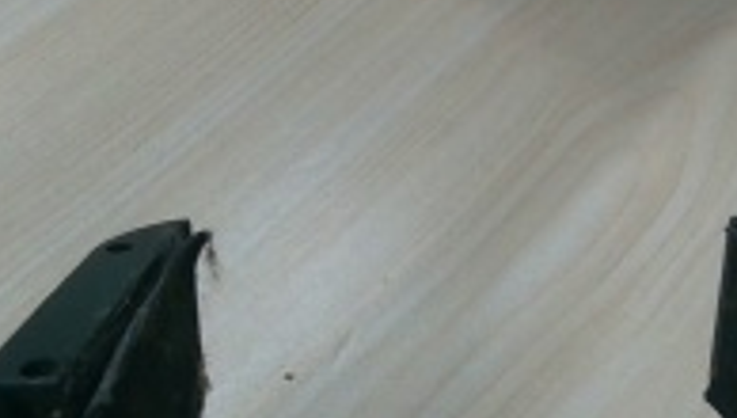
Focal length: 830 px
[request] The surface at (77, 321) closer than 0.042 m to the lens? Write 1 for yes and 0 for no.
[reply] 0
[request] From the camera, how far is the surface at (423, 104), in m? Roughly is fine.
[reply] 0.20 m
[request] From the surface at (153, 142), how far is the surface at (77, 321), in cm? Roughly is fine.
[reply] 12 cm
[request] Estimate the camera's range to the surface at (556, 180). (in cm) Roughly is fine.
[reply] 19 cm
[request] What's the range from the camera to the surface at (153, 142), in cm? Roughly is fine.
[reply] 19 cm
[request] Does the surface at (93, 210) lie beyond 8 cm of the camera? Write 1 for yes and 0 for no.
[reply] 1
